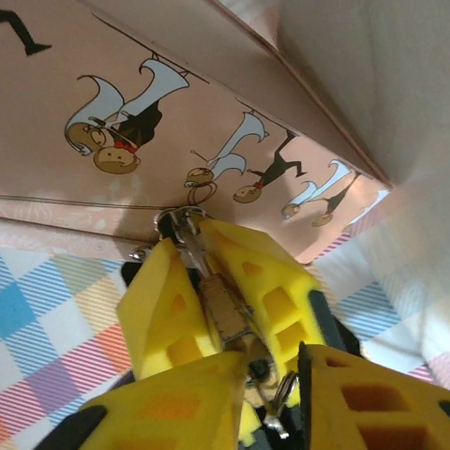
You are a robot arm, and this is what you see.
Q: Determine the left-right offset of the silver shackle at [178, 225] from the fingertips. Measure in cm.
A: Left 3.4 cm
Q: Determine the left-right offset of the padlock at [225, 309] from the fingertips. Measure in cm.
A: Left 1.2 cm
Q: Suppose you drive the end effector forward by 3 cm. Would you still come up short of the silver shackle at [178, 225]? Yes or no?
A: Yes
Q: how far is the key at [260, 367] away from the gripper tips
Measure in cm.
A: Approximately 0.5 cm
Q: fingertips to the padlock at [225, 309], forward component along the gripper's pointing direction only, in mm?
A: Approximately 11 mm
